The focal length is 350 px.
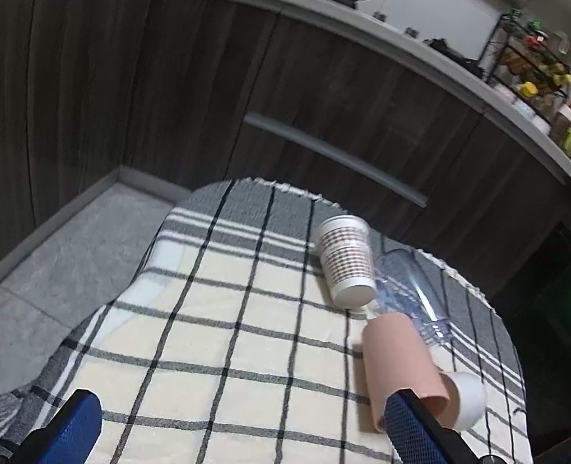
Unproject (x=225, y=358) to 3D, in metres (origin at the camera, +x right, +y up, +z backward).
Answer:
(-0.052, -0.112, -0.287)

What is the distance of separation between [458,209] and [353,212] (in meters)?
0.339

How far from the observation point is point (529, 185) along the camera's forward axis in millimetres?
866

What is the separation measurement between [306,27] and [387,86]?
262 millimetres

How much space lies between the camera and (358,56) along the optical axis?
0.825 meters

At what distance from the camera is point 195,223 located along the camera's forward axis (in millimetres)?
417

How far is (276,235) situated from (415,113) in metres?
0.656

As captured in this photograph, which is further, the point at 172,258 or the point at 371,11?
the point at 371,11

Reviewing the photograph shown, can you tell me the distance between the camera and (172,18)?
845 mm

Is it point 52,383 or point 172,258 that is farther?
point 172,258

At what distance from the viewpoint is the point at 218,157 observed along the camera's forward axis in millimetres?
1078

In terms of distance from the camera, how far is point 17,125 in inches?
22.33

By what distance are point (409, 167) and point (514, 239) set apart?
0.437m

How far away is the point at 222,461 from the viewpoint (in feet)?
0.694

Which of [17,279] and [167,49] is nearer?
[17,279]

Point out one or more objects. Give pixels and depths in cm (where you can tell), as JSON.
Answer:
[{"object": "cloth", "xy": [220, 418], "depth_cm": 24.0}, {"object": "clear plastic cup", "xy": [410, 290]}, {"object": "patterned paper cup", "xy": [344, 267], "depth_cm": 38.4}]

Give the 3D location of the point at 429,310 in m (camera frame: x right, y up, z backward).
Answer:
(0.168, -0.083, -0.366)

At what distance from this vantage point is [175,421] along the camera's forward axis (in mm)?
224
